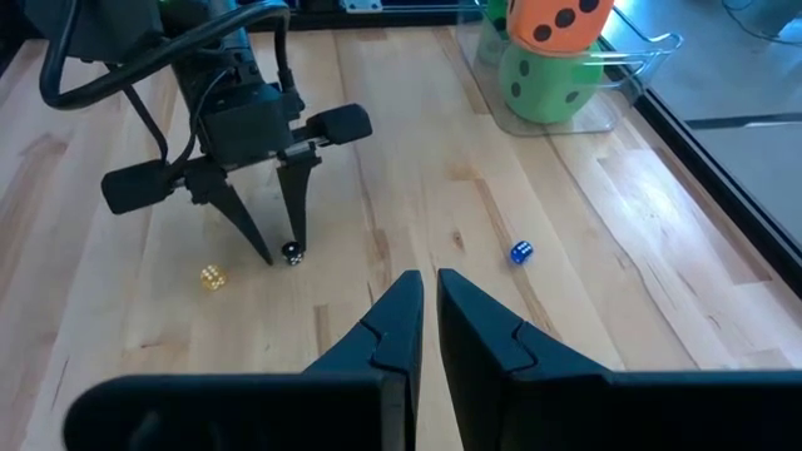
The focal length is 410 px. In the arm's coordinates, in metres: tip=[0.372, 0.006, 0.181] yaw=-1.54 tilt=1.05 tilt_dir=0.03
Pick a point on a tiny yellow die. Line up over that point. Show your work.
Tiny yellow die: pixel (213, 276)
Where the gripper would land: (409, 447)
Error right in the picture ≈ -0.151 m
Error up in the picture ≈ 0.115 m
Picture right, in the arm's axes = (cos(yaw), sin(yaw)) = (cos(-1.54), sin(-1.54)) = (0.031, -1.000)
Picture up, in the arm's axes = (-sin(yaw), cos(yaw)) = (1.000, 0.031)
Move = error right × picture right + error up × picture up = -0.151 × (0.031, -1.000) + 0.115 × (1.000, 0.031) = (0.110, 0.155) m
Target = tip + move = (0.372, 0.006) + (0.110, 0.155) = (0.482, 0.161) m
Length of the move = √(0.110² + 0.155²) = 0.190 m
Lined up to begin with (within 0.02 m)? 0.190 ≥ 0.02, so no
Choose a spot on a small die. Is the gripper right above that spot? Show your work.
Small die: pixel (521, 251)
Where the gripper would land: (409, 447)
Error right in the picture ≈ 0.096 m
Error up in the picture ≈ 0.145 m
Picture right, in the arm's axes = (cos(yaw), sin(yaw)) = (cos(-1.54), sin(-1.54)) = (0.031, -1.000)
Picture up, in the arm's axes = (-sin(yaw), cos(yaw)) = (1.000, 0.031)
Move = error right × picture right + error up × picture up = 0.096 × (0.031, -1.000) + 0.145 × (1.000, 0.031) = (0.148, -0.092) m
Target = tip + move = (0.372, 0.006) + (0.148, -0.092) = (0.520, -0.086) m
Length of the move = √(0.148² + (-0.092)²) = 0.174 m
Lined up (within 0.02 m)? 0.174 ≥ 0.02, so no
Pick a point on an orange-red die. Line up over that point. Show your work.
Orange-red die: pixel (553, 25)
Where the gripper would land: (409, 447)
Error right in the picture ≈ 0.132 m
Error up in the picture ≈ 0.324 m
Picture right, in the arm's axes = (cos(yaw), sin(yaw)) = (cos(-1.54), sin(-1.54)) = (0.031, -1.000)
Picture up, in the arm's axes = (-sin(yaw), cos(yaw)) = (1.000, 0.031)
Move = error right × picture right + error up × picture up = 0.132 × (0.031, -1.000) + 0.324 × (1.000, 0.031) = (0.328, -0.122) m
Target = tip + move = (0.372, 0.006) + (0.328, -0.122) = (0.700, -0.116) m
Length of the move = √(0.328² + (-0.122)²) = 0.350 m
Lined up to begin with (within 0.02 m)? 0.350 ≥ 0.02, so no
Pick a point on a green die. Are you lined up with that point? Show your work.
Green die: pixel (549, 83)
Where the gripper would land: (409, 447)
Error right in the picture ≈ 0.147 m
Error up in the picture ≈ 0.327 m
Picture right, in the arm's axes = (cos(yaw), sin(yaw)) = (cos(-1.54), sin(-1.54)) = (0.031, -1.000)
Picture up, in the arm's axes = (-sin(yaw), cos(yaw)) = (1.000, 0.031)
Move = error right × picture right + error up × picture up = 0.147 × (0.031, -1.000) + 0.327 × (1.000, 0.031) = (0.332, -0.137) m
Target = tip + move = (0.372, 0.006) + (0.332, -0.137) = (0.704, -0.131) m
Length of the move = √(0.332² + (-0.137)²) = 0.359 m
Lined up (within 0.02 m)? 0.359 ≥ 0.02, so no
